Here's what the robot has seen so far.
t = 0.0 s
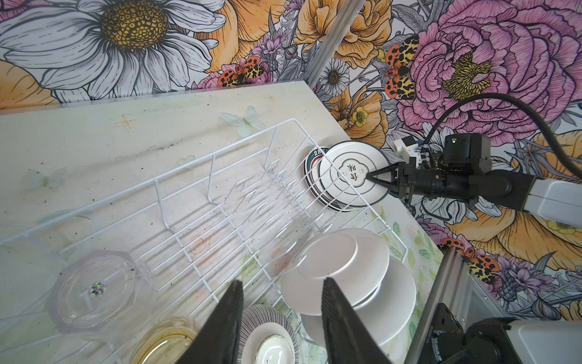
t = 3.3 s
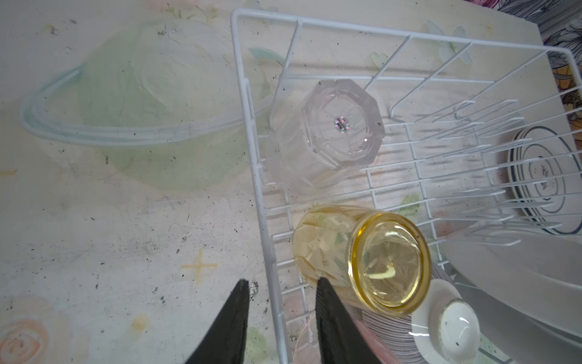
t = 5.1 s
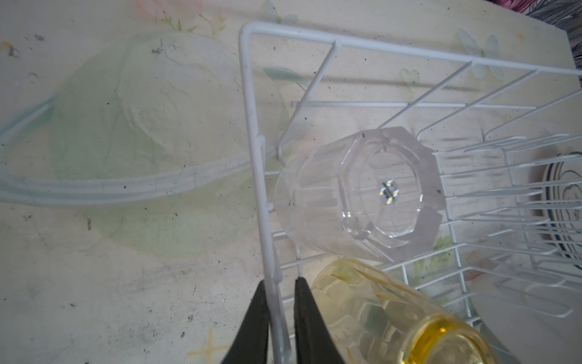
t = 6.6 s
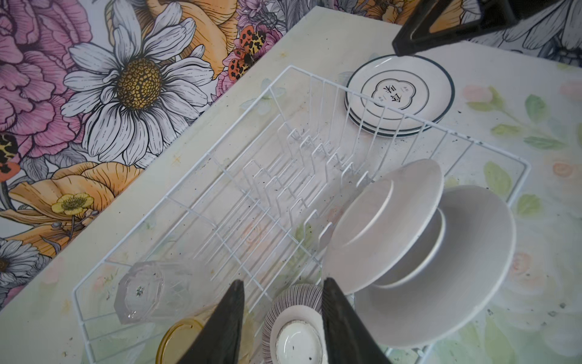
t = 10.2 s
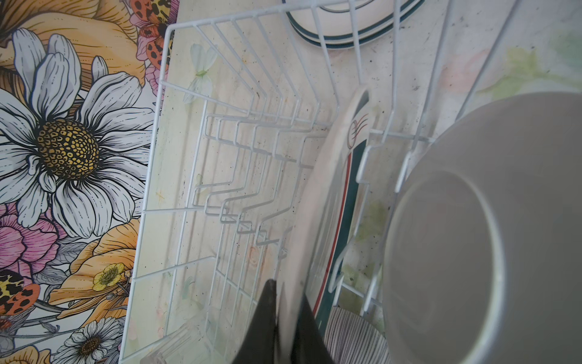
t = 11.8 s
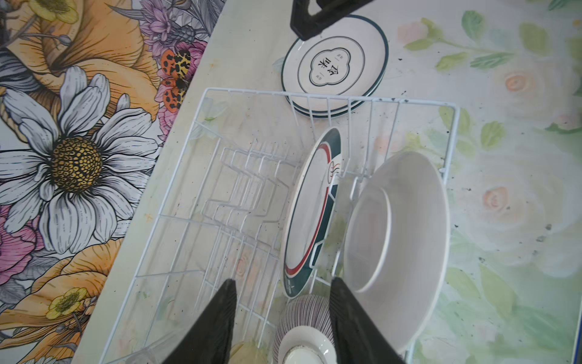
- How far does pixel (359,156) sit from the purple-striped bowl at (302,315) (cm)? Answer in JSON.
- {"answer_cm": 22.2}
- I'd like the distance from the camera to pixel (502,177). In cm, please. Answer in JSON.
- {"answer_cm": 25.2}
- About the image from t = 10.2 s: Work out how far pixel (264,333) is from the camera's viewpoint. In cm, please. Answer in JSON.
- {"answer_cm": 6.5}
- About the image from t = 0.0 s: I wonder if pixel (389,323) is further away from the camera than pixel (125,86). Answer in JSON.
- {"answer": false}
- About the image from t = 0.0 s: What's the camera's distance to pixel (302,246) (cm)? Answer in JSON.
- {"answer_cm": 40.5}
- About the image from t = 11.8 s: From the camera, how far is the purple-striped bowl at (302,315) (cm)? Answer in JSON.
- {"answer_cm": 23.6}
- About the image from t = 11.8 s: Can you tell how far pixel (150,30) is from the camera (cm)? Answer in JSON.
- {"answer_cm": 45.0}
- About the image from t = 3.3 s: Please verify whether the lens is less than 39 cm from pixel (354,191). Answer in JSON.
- {"answer": true}
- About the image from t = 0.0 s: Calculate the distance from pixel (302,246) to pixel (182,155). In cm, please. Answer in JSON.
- {"answer_cm": 29.6}
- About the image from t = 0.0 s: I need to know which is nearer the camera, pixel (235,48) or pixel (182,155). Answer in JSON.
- {"answer": "pixel (182,155)"}
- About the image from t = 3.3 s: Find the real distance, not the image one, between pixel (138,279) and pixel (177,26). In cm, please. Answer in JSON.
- {"answer_cm": 26.1}
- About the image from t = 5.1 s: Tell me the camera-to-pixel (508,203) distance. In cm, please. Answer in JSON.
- {"answer_cm": 31.4}
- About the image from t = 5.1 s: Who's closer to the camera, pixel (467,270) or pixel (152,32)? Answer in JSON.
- {"answer": "pixel (152,32)"}
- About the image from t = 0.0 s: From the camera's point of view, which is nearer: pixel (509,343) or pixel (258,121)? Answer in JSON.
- {"answer": "pixel (509,343)"}
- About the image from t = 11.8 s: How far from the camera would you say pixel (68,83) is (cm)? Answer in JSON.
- {"answer_cm": 36.2}
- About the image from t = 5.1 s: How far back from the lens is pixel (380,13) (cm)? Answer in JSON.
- {"answer_cm": 28.6}
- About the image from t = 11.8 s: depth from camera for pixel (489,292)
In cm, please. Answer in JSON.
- {"answer_cm": 23.2}
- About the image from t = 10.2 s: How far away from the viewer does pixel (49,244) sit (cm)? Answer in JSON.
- {"answer_cm": 37.7}
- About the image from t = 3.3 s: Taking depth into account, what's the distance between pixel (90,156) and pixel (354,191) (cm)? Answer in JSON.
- {"answer_cm": 29.0}
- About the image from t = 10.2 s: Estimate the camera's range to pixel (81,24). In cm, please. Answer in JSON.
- {"answer_cm": 33.1}
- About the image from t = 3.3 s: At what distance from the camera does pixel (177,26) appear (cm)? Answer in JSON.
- {"answer_cm": 24.3}
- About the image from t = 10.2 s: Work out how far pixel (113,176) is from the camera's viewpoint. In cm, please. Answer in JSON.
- {"answer_cm": 42.7}
